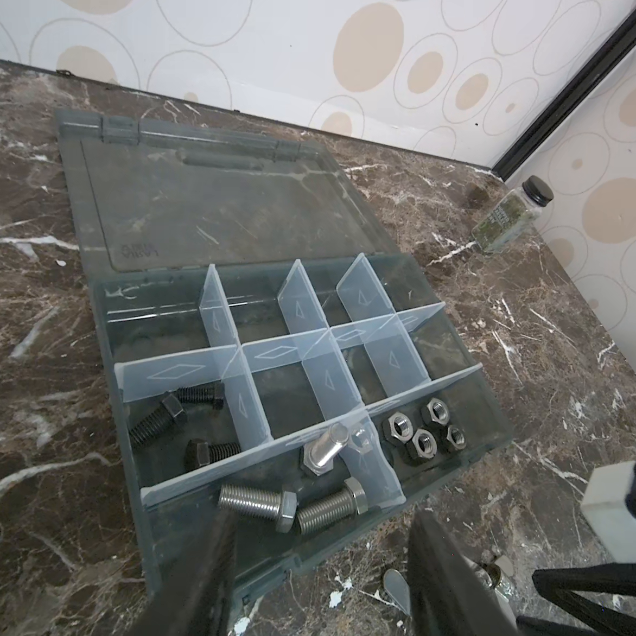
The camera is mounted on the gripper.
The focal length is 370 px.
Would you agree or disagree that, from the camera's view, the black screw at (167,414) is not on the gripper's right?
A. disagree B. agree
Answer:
B.
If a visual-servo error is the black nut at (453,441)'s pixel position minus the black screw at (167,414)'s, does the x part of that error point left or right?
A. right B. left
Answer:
A.
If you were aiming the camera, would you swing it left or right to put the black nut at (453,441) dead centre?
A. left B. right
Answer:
B.
